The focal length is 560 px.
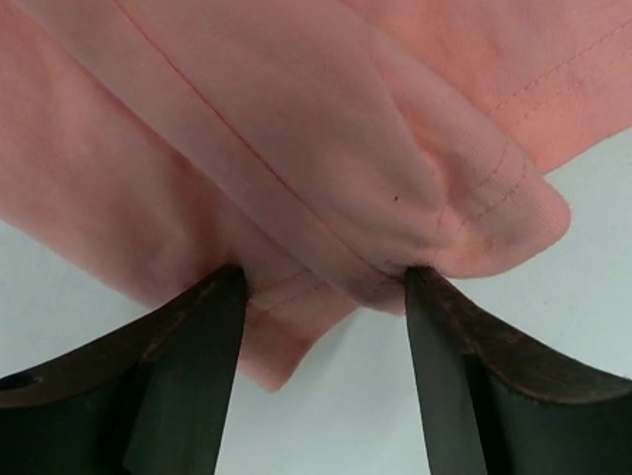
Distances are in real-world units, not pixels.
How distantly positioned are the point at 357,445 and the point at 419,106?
0.13 m

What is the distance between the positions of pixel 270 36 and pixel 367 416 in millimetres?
137

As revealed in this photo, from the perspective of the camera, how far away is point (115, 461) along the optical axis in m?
0.07

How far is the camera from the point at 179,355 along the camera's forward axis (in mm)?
100

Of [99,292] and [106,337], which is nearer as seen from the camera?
[106,337]

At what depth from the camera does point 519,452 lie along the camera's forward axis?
0.06 meters

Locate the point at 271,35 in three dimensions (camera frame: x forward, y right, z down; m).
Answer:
(0.105, -0.008, -0.038)

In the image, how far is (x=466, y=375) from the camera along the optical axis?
0.251 ft

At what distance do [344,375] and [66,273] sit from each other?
8.9 cm

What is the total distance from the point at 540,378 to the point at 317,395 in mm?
121

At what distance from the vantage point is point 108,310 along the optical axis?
0.15 m

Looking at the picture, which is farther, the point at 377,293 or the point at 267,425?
the point at 267,425

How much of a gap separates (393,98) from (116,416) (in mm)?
80

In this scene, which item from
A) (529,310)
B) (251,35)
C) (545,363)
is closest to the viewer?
(545,363)

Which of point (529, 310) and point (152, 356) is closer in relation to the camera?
point (152, 356)

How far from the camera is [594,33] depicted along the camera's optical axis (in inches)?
4.73

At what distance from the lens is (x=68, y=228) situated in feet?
0.41

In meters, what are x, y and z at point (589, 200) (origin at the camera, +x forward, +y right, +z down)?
(0.161, 0.081, -0.011)

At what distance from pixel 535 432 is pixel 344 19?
8.6cm

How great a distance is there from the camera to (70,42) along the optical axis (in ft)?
0.34

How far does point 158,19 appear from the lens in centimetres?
10.0

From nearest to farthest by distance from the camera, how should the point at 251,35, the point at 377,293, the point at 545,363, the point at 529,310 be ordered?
the point at 545,363, the point at 251,35, the point at 377,293, the point at 529,310

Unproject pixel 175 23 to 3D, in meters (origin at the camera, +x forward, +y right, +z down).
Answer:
(0.101, -0.026, -0.039)
